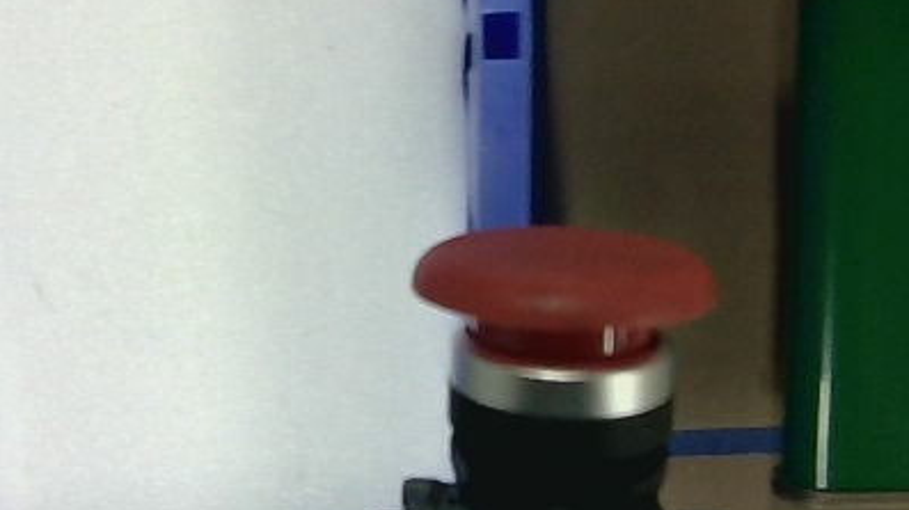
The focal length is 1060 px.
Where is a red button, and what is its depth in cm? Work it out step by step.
Pixel: (548, 293)
Edges: (422, 296), (715, 296)
Span in pixels = 715 - 422 = 293 px
Actual span: about 3.9 cm
Distance from the camera = focal length * actual span / span in pixels = 1060 * 3.9 / 293 = 14.1 cm
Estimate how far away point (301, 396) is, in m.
0.36
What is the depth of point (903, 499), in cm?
31.6
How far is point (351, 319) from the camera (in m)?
0.35
